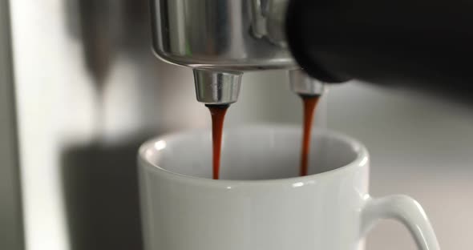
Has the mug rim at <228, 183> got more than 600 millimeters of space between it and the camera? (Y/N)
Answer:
N.
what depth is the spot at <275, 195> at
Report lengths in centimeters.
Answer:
23.9
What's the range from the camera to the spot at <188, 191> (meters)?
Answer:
0.242
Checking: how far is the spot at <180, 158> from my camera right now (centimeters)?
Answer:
29.0
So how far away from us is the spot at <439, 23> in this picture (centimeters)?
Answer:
17.4
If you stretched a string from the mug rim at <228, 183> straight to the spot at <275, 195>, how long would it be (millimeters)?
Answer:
13
